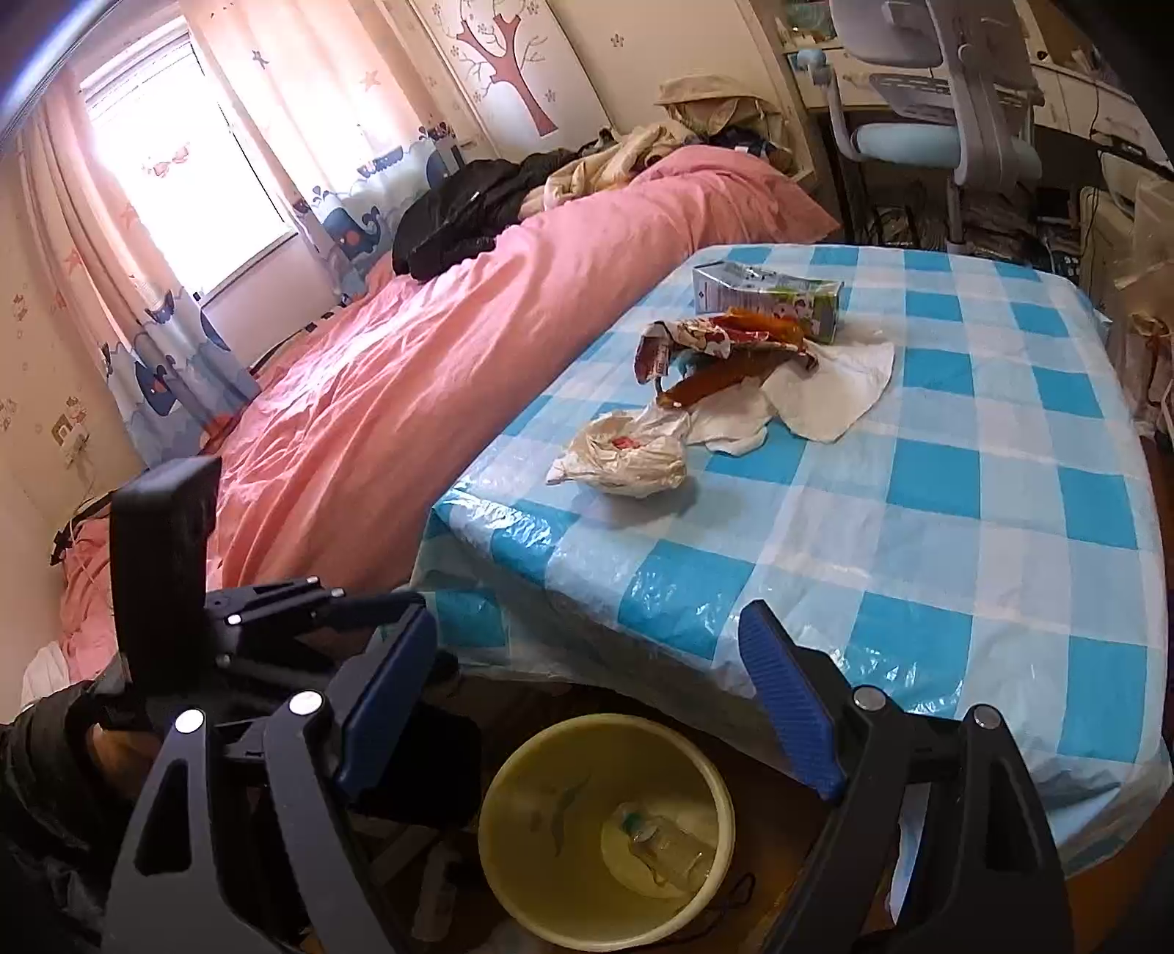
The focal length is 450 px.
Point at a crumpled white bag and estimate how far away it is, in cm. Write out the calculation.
Position in the image: (624, 456)
Edges: (566, 447), (686, 454)
Size in pixels = sqrt((686 - 566)^2 + (454 - 447)^2) = 120 px
Real size: about 7.4 cm
Depth = focal length * real size / size in pixels = 450 * 7.4 / 120 = 27.8 cm
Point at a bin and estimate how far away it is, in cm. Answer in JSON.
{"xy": [610, 826], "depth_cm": 44.6}
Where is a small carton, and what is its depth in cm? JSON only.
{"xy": [771, 294], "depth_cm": 30.6}
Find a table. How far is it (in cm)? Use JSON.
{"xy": [954, 514], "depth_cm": 17.2}
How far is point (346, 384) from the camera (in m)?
0.615
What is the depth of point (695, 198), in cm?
60.8
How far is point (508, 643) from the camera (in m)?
0.392
